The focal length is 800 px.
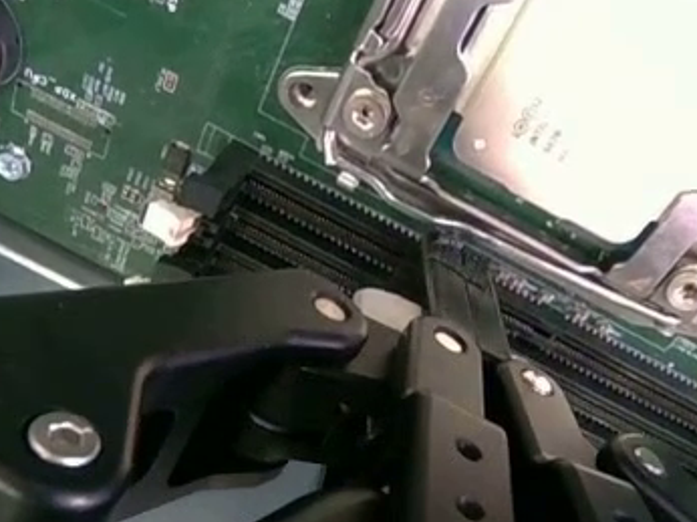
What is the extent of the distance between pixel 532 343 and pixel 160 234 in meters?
0.08

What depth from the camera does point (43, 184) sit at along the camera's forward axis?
181 mm

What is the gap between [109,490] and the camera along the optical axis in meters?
0.07

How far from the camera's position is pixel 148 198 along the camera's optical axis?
0.17 meters

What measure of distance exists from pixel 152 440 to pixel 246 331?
0.059ft

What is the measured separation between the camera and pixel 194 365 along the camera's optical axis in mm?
95

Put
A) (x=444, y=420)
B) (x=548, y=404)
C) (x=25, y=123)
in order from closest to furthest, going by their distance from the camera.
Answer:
(x=444, y=420), (x=548, y=404), (x=25, y=123)

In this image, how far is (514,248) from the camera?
0.16 m

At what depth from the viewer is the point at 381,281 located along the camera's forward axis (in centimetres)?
16.5

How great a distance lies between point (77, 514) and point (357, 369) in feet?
0.17

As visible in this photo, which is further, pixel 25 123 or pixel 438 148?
pixel 25 123

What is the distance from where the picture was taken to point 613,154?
0.14 m

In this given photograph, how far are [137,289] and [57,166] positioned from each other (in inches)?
3.45

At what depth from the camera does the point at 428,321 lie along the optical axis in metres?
0.13

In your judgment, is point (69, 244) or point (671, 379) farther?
point (69, 244)

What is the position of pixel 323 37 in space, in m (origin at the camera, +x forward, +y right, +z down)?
(0.149, -0.004, -0.040)

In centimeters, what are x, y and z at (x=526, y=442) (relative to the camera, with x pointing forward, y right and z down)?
(11.0, 2.5, 2.5)

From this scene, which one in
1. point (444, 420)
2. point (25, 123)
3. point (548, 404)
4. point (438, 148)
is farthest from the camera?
point (25, 123)

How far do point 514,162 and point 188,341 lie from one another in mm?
73

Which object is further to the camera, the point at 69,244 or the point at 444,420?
the point at 69,244

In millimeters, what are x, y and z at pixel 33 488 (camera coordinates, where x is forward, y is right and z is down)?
(68, -27, 20)

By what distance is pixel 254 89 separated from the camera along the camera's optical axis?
0.16 meters

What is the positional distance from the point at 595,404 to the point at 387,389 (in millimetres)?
76
